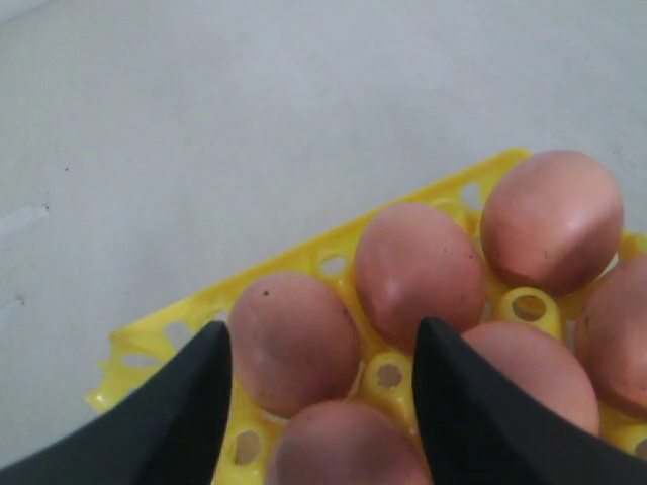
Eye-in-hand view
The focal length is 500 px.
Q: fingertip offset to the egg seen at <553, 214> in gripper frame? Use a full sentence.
The three-part move needed to put the fingertips on the egg seen at <553, 214> is 7.1 centimeters to the right, 2.1 centimeters up and 4.1 centimeters forward.
